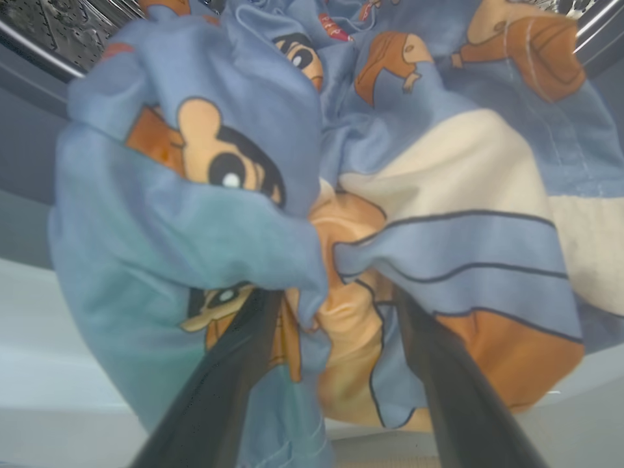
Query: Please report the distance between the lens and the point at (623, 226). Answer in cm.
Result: That's 7.7 cm.
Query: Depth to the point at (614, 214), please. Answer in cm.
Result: 7.8 cm from the camera.
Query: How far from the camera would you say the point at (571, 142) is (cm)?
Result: Its depth is about 8.0 cm.
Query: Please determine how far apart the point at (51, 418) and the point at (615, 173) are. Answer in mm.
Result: approx 218 mm
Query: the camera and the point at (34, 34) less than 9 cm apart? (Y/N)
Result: N
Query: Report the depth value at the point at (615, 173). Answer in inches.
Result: Depth: 3.1 in.
